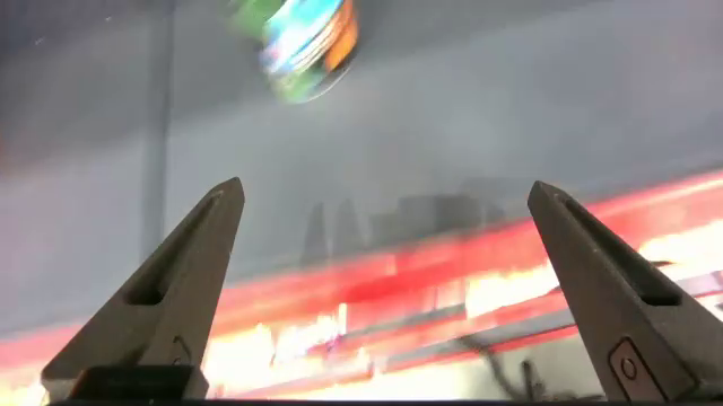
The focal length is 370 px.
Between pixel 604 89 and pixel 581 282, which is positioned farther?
pixel 604 89

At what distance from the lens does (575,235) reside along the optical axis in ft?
0.336

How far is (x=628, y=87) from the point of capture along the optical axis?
220mm

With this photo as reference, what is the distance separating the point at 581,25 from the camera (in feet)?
0.807

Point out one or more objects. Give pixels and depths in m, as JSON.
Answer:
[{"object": "green can", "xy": [299, 40], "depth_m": 0.234}]

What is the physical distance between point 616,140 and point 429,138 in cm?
10.3

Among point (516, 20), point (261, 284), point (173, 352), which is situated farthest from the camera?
point (516, 20)

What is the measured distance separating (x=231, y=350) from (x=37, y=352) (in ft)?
0.379

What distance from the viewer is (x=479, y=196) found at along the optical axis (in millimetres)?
210

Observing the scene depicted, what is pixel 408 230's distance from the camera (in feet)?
0.690

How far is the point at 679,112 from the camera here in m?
0.208

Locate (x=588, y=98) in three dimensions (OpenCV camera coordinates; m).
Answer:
(0.136, -0.069, 0.223)

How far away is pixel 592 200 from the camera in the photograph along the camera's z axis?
197 mm

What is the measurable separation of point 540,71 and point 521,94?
0.022 metres

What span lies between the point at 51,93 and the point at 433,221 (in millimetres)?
358

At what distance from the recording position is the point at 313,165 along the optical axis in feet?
0.795

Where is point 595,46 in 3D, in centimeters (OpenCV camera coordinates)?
(15.0, -10.6, 23.7)

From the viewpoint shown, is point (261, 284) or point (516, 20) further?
point (516, 20)
